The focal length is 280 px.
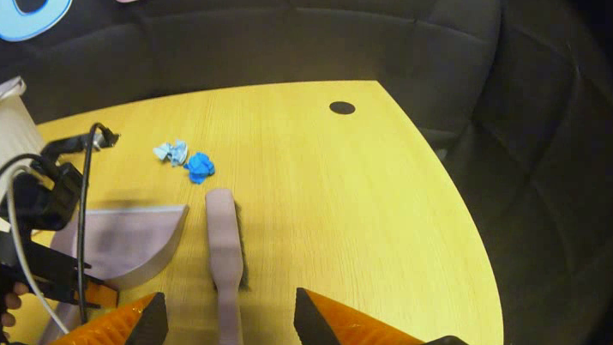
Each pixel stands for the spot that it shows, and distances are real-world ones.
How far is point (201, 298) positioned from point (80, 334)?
200mm

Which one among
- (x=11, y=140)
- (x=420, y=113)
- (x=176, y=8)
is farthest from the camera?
(x=420, y=113)

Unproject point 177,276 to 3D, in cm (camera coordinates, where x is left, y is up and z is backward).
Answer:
(14.0, -13.6, -26.4)

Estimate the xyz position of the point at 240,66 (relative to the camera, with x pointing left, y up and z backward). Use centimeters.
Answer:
(13.7, 28.1, -58.3)

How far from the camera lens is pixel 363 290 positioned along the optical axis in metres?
0.271

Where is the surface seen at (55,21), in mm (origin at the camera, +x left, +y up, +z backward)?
(520, 425, -334)

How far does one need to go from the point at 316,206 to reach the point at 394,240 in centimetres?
11.4

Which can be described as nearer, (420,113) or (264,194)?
(264,194)

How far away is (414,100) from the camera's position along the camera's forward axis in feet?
2.452

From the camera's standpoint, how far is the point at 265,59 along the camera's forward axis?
58.3 centimetres

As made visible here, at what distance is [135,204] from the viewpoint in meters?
0.339

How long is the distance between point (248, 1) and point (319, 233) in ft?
1.700

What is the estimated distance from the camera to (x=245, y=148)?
44.6 cm

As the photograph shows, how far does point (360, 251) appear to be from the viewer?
0.309 metres

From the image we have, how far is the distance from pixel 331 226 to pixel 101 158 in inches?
17.22

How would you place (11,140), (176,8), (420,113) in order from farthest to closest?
(420,113)
(176,8)
(11,140)

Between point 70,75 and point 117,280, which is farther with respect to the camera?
point 70,75

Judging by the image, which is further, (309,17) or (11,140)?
(309,17)

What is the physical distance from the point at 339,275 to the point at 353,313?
0.174 meters

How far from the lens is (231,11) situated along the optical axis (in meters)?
0.474

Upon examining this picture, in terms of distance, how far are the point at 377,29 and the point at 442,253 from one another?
54.8 cm

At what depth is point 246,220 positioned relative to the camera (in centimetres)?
33.4

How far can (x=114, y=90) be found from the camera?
538 mm
